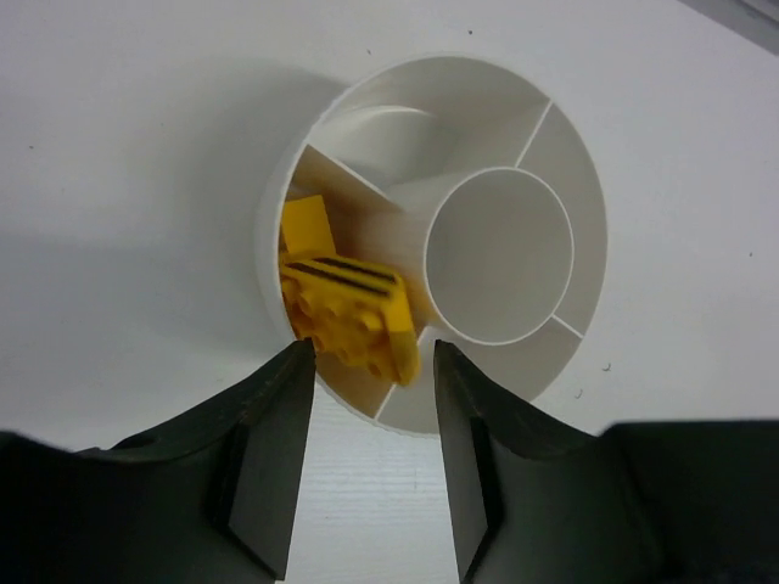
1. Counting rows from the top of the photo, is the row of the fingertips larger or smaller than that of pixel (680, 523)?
Smaller
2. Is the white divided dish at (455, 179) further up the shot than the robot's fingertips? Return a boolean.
True
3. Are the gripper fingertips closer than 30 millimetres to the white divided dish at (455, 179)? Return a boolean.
False
